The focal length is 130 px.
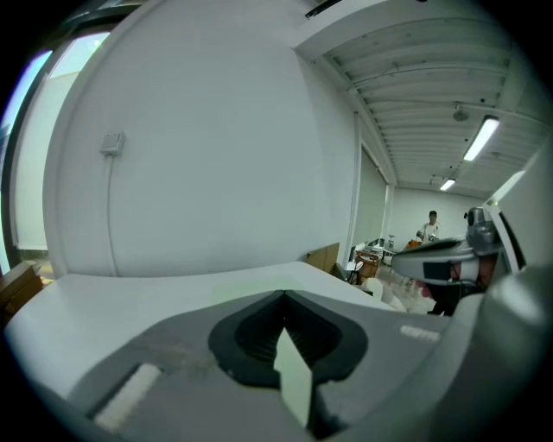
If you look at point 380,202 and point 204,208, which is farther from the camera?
point 380,202

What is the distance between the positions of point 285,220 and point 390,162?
11.483 feet

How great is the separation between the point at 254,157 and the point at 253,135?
11.5 centimetres

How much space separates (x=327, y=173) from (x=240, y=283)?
101.0 cm

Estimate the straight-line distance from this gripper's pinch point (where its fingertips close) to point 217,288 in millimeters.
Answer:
411

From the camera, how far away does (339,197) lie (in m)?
1.19

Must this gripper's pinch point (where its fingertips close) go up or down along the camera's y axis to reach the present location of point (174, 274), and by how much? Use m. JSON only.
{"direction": "down", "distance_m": 0.167}

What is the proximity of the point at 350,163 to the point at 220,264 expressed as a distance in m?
1.52

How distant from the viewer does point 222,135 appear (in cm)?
48.9

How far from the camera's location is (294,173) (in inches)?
30.80

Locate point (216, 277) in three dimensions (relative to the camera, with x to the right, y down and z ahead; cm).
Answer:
(-26.0, 21.3, 47.2)

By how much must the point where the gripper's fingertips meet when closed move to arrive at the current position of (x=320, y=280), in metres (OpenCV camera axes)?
(0.157, 0.182, 0.395)

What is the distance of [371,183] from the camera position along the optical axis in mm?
2308

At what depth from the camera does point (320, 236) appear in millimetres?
1080

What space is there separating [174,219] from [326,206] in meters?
1.03

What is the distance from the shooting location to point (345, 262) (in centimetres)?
153.7

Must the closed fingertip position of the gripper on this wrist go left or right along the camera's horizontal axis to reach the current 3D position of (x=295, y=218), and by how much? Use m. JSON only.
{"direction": "right", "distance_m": 0.090}

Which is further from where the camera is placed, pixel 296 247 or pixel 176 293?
pixel 296 247

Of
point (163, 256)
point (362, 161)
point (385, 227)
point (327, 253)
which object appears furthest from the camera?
point (385, 227)

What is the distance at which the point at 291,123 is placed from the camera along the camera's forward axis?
2.293 ft

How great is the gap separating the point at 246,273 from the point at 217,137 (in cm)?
61.5

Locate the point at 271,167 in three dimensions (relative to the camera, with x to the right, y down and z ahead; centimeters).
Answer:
(-5.2, -31.2, 67.8)

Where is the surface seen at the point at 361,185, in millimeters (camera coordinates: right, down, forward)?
(1367, -675, 1963)

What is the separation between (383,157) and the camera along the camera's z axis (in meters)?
2.16

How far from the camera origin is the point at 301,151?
2.584 feet

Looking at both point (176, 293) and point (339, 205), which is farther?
point (339, 205)

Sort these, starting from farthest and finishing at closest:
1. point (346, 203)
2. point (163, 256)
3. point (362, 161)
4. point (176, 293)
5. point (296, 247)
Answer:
point (362, 161) > point (346, 203) > point (296, 247) > point (163, 256) > point (176, 293)
